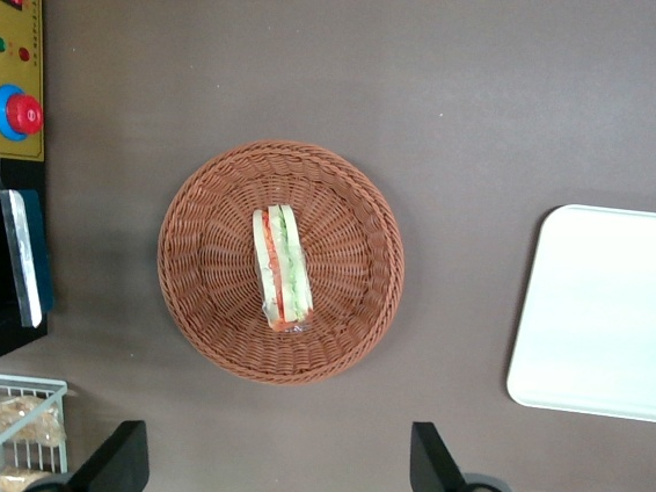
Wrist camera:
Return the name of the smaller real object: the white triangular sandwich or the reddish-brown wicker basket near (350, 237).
The white triangular sandwich.
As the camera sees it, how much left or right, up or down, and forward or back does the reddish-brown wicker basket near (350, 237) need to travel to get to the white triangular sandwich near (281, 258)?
Left by 81 millimetres, down by 29 millimetres, back by 53 millimetres.
